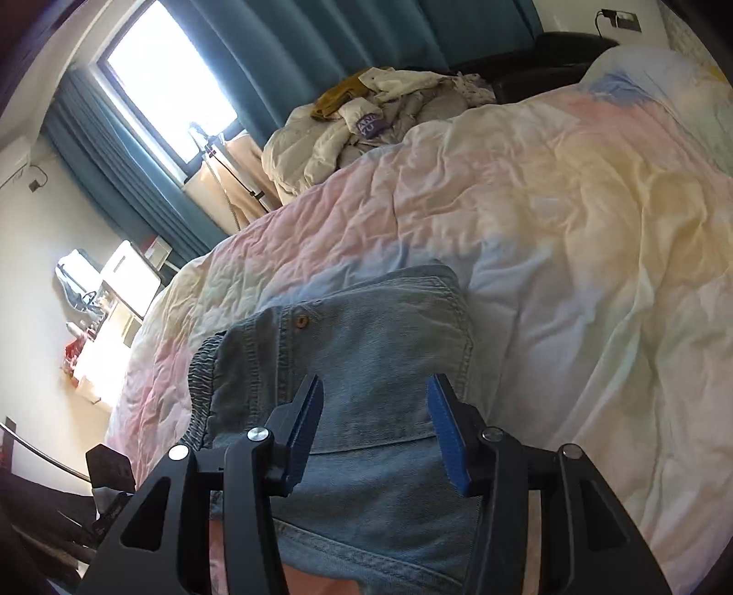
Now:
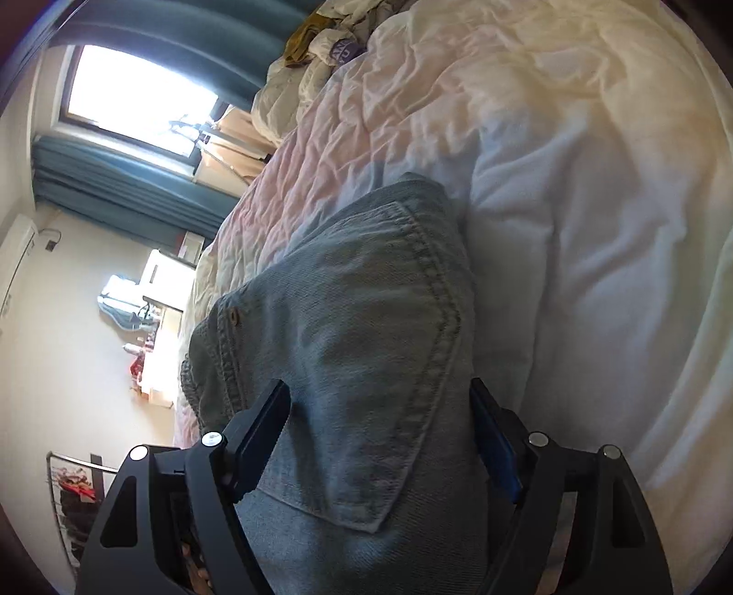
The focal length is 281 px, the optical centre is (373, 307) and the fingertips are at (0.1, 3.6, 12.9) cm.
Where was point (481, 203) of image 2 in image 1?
[478, 290]
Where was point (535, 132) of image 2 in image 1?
[518, 253]
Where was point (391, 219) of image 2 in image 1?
[437, 286]
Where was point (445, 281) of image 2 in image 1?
[465, 325]
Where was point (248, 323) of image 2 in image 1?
[317, 328]
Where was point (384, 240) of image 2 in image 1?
[437, 297]
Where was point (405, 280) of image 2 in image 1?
[449, 320]
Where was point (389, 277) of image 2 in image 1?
[441, 317]
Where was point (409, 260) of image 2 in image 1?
[450, 310]
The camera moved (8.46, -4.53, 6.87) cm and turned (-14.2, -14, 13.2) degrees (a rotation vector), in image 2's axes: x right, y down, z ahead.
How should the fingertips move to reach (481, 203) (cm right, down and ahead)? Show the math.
Same point in image 1: (478, 290)
Lens distortion: significant, but it mostly cancels in the depth
Without the rotation = (478, 290) rotated by (14.2, 14, -13.2) degrees = (558, 172)
Parallax in x = 558 - 481 = 77 px
Pixels from centre = 558 - 373 = 185 px
Depth = (focal length · move right - pixels from centre · move ahead) / parallax = (281 · 8.46 - 185 · 6.87) / 77 = (2377.26 - 1270.95) / 77 = 1106.31 / 77 = 14.4 cm
Right of the camera ≈ 6.2 cm
Down from the camera ≈ -5.9 cm
Offset = (right, down, depth) - fingertips = (6.2, -5.9, 14.4) - (0.1, 3.6, 12.9) = (6.1, -9.5, 1.5) cm
Between the fingers? no
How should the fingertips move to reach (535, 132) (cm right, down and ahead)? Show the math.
Same point in image 1: (518, 253)
Lens distortion: too large to triangulate
Depth by eye ≈ 12.8 cm
Right of the camera ≈ 10.1 cm
Down from the camera ≈ -11.0 cm
Offset = (right, down, depth) - fingertips = (10.1, -11.0, 12.8) - (0.1, 3.6, 12.9) = (10.0, -14.6, -0.1) cm
Between the fingers? no
